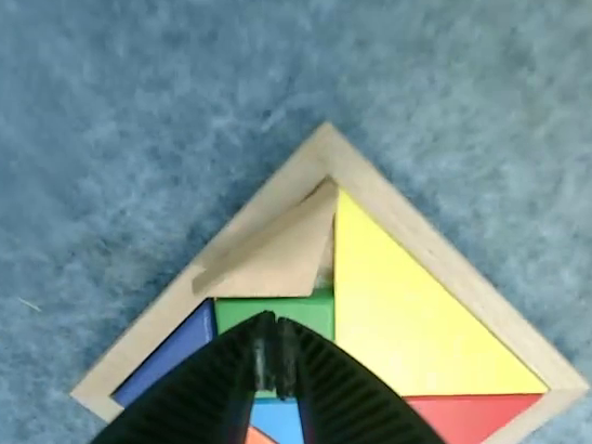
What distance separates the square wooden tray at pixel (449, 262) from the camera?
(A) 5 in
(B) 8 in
A
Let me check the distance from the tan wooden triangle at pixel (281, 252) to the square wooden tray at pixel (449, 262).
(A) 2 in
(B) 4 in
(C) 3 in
A
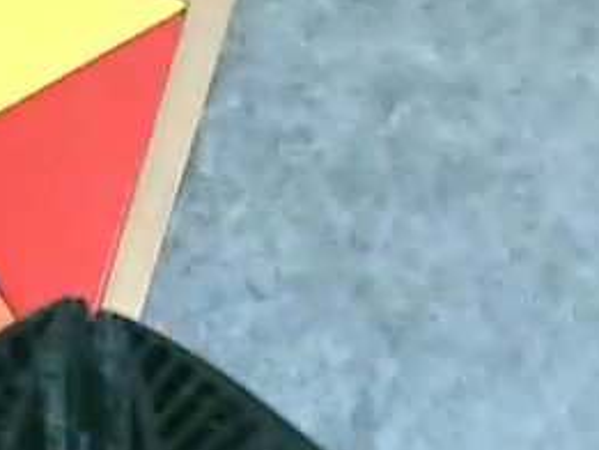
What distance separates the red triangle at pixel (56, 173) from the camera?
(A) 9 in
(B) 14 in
A
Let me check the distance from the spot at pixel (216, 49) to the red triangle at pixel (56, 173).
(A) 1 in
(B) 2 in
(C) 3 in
B
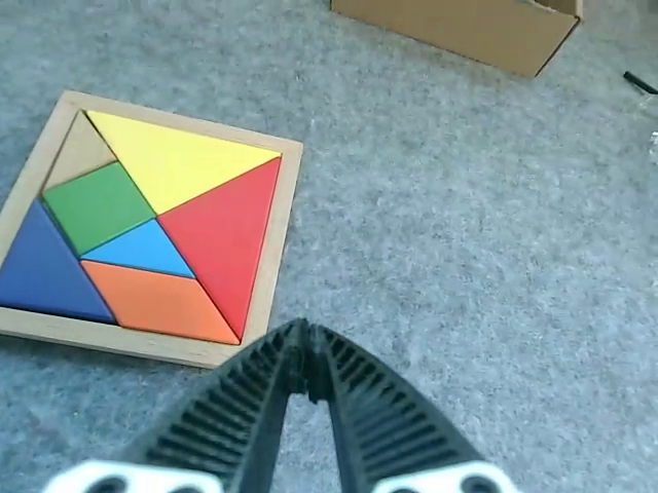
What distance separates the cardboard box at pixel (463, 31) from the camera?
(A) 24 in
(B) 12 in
B
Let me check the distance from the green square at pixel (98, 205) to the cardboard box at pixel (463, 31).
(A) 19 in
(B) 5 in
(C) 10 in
C
